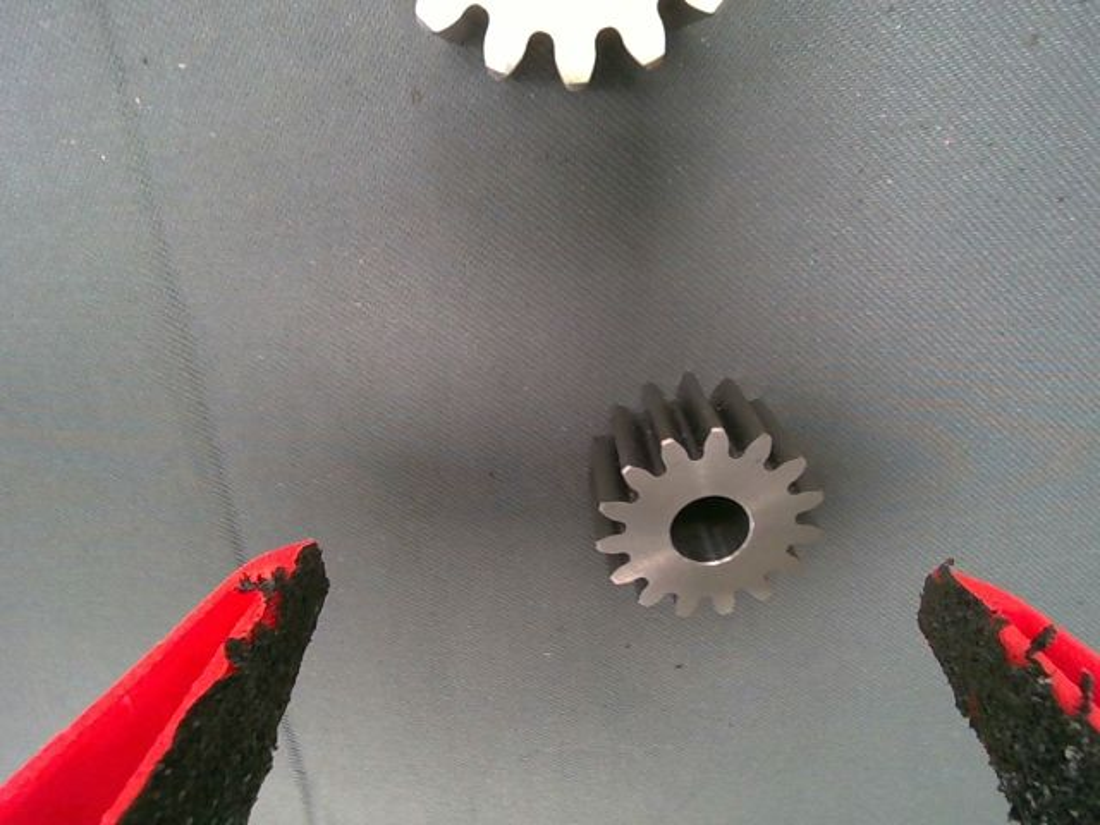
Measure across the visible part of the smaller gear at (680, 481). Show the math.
Physical span ≈ 4.5 cm
Edge pixels: (628, 409), (764, 597)
Span in pixels = √((764 − 628)² + (597 − 409)²) = 232 px
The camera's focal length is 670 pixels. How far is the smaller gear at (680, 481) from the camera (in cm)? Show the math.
Distance = focal length × physical span / span in pixels = 670 × 4.5 / 232 = 13.0 cm
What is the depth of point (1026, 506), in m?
0.15
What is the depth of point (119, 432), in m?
0.14
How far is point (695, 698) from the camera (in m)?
0.18
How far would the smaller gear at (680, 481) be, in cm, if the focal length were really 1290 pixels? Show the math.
Distance = focal length × physical span / span in pixels = 1290 × 4.5 / 232 = 25.0 cm
